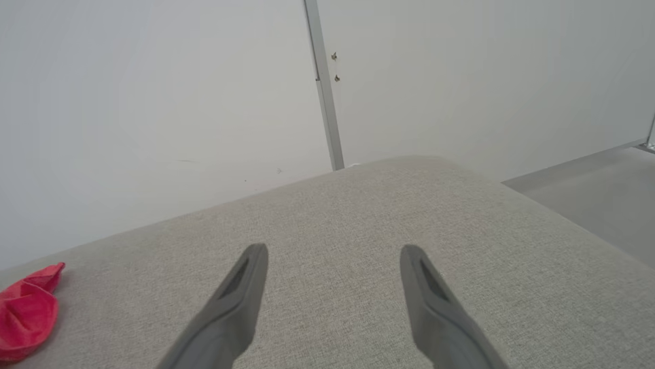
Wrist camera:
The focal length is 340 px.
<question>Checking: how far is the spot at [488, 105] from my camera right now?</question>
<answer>77.0 cm.</answer>
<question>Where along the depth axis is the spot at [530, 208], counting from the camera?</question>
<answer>31.9 cm.</answer>
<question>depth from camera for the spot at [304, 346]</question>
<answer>21.6 cm.</answer>
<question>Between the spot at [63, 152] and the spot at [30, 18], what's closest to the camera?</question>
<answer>The spot at [30, 18].</answer>
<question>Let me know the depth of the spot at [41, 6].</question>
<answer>43.5 cm.</answer>
